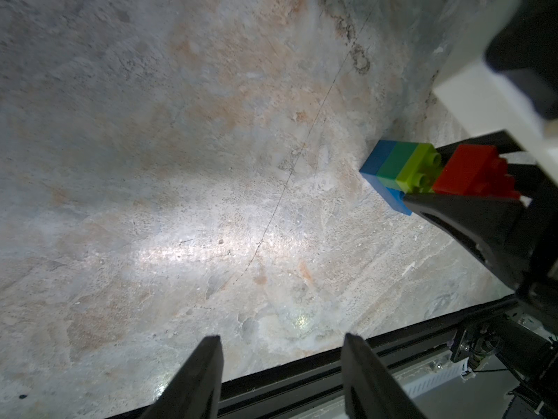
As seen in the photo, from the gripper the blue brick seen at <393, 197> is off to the right.
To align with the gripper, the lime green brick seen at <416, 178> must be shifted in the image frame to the left.
